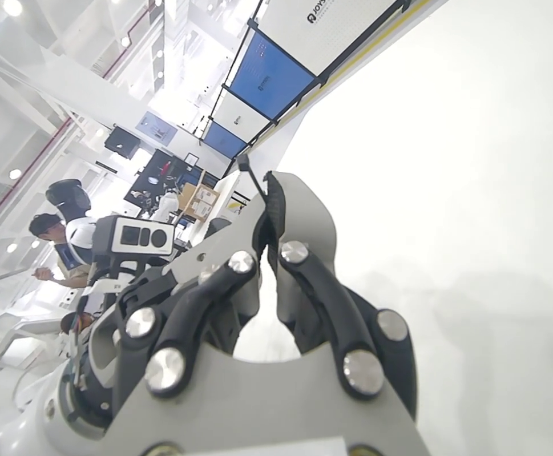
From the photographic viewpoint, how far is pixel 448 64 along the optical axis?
26.2 cm

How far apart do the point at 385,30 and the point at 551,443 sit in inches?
107.62

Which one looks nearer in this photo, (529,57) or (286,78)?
(529,57)

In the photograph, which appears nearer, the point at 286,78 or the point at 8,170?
the point at 286,78

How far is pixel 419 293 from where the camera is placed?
0.621 ft

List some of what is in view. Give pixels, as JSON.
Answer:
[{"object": "thin black zip tie", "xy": [253, 176]}]

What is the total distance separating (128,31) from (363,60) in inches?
233.56

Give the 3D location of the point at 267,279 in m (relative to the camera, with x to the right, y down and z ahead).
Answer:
(-0.009, 0.072, 0.393)

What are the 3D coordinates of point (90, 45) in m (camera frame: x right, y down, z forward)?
(-3.864, -3.808, 4.801)

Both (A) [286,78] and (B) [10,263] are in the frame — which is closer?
(A) [286,78]

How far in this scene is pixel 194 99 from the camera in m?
5.643

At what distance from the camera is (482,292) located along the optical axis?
157mm

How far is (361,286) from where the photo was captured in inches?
9.37

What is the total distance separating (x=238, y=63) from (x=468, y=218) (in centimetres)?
365.4

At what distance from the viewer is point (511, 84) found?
0.628ft

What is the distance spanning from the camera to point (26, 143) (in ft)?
16.794

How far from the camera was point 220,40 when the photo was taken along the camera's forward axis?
5.470 m

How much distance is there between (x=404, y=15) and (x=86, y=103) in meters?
4.923
